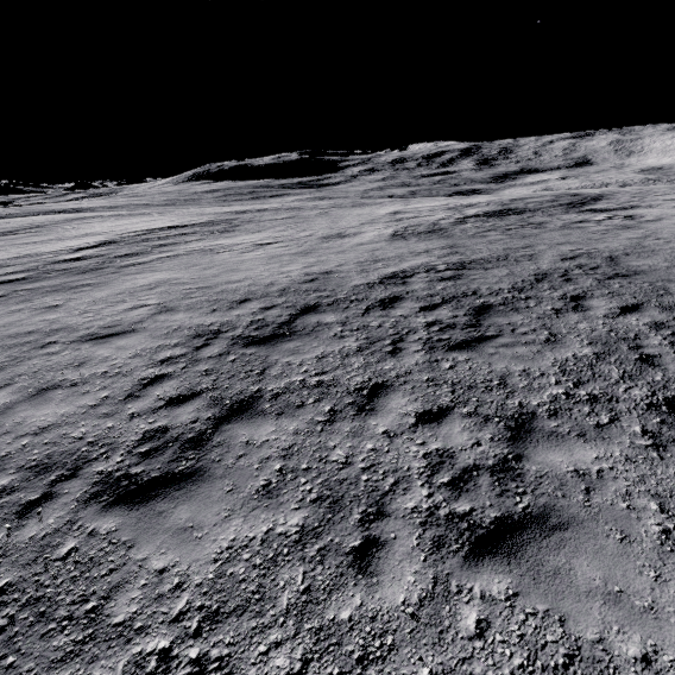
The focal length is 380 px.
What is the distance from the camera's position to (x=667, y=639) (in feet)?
9.48

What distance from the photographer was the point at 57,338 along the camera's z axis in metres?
9.28

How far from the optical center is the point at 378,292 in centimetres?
1033

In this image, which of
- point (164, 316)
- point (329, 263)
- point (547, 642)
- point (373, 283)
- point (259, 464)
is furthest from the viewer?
point (329, 263)

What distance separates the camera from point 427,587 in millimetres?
3344

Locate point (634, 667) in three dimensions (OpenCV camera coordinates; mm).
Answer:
(2171, 2422, 2748)

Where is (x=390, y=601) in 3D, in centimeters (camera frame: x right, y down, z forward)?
(46, 232, 325)

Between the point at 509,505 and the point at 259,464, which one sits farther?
the point at 259,464

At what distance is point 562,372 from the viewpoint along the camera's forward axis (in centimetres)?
626

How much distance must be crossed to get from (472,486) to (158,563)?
3.46 meters

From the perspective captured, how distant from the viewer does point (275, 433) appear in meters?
5.39

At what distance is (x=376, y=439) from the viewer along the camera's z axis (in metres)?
5.13

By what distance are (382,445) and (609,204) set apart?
2438cm

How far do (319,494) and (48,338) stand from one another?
8.81 metres

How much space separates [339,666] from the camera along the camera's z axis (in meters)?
2.85

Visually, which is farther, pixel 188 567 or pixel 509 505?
pixel 509 505

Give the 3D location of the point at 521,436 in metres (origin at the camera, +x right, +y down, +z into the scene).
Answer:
(2.40, 1.31, 4.99)

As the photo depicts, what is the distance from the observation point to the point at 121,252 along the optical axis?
20.0m

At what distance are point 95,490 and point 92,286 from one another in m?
11.1

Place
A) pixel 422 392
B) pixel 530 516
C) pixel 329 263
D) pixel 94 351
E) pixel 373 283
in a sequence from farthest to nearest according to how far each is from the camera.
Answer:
1. pixel 329 263
2. pixel 373 283
3. pixel 94 351
4. pixel 422 392
5. pixel 530 516

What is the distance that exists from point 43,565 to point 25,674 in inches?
42.0

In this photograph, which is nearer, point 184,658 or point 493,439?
point 184,658

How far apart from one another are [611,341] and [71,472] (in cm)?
899
